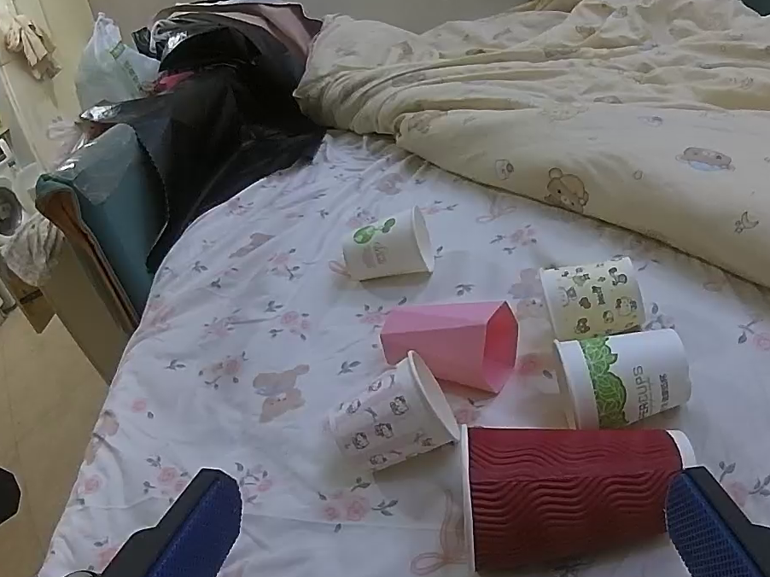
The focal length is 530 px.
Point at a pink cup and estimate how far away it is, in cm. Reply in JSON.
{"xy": [453, 346], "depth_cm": 38.1}
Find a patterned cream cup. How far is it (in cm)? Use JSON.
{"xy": [594, 291], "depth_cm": 37.2}
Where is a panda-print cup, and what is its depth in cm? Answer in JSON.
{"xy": [389, 428], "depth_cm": 32.9}
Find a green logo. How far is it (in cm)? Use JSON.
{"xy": [367, 236], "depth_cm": 51.6}
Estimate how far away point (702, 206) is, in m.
0.407
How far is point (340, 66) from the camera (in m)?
1.009
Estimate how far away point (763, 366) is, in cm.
33.6
